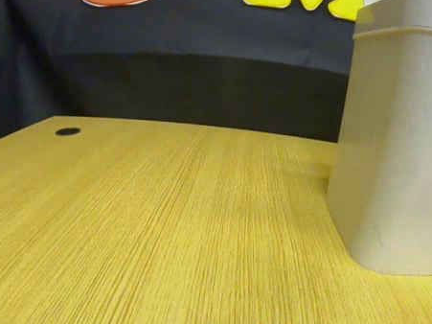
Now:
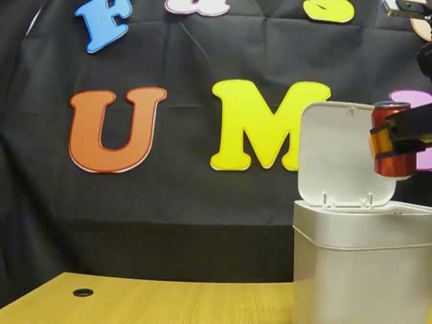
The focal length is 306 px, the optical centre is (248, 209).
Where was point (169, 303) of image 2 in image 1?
[170, 141]
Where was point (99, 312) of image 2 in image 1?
[79, 150]
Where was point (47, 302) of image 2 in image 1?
[21, 143]
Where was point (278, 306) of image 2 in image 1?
[309, 160]
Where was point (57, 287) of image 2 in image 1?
[40, 128]
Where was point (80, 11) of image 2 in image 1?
out of view
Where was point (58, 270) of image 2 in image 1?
[48, 115]
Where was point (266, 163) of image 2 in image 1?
[310, 5]
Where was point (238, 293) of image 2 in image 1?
[258, 143]
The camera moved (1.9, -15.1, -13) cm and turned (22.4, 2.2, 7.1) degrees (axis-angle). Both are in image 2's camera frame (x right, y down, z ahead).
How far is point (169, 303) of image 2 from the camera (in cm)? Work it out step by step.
In image 1: (170, 141)
Lens distortion: too large to triangulate
Depth ≈ 66.9 cm
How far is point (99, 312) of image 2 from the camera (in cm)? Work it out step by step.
In image 1: (79, 150)
Lens distortion: too large to triangulate
Depth ≈ 57.5 cm
